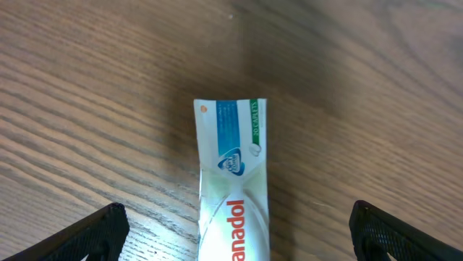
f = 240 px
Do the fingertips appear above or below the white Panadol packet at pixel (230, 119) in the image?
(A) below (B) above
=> (A) below
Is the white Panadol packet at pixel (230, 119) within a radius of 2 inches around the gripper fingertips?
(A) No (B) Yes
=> (A) No
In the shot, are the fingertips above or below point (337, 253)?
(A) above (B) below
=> (A) above
